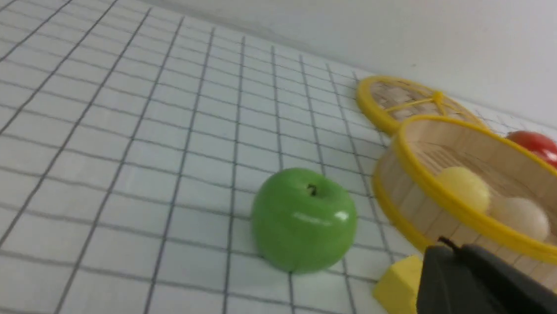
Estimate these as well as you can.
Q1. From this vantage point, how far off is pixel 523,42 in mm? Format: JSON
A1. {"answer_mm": 766}

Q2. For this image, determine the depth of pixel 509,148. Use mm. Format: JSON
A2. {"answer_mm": 538}

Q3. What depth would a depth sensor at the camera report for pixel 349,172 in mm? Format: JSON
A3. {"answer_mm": 485}

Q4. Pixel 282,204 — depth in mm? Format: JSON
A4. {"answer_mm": 302}

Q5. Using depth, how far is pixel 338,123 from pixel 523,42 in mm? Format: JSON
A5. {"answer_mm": 418}

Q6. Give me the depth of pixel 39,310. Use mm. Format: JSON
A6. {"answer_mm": 249}

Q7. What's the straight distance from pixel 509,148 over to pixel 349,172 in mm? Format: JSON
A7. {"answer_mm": 209}

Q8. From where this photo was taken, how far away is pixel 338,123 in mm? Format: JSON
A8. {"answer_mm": 573}

